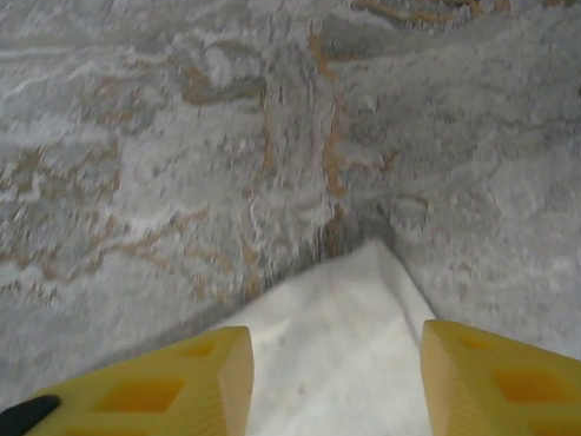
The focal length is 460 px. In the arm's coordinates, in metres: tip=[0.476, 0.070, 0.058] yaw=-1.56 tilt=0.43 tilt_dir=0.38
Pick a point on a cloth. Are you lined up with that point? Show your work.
Cloth: pixel (336, 335)
Where the gripper would land: (357, 290)
Offset right in the picture ≈ -0.006 m
Offset up in the picture ≈ -0.013 m
Picture right, in the arm's axes = (cos(yaw), sin(yaw)) = (cos(-1.56), sin(-1.56)) = (0.011, -1.000)
Picture up, in the arm's axes = (-sin(yaw), cos(yaw)) = (1.000, 0.011)
Move = offset right · picture right + offset up · picture up = -0.006 · (0.011, -1.000) + (-0.013) · (1.000, 0.011) = (-0.013, 0.006) m
Target = tip + move = (0.476, 0.070) + (-0.013, 0.006) = (0.463, 0.076) m
Length of the move = √((-0.013)² + 0.006²) = 0.014 m
Lined up (within 0.02 m)? 0.014 < 0.02, so yes
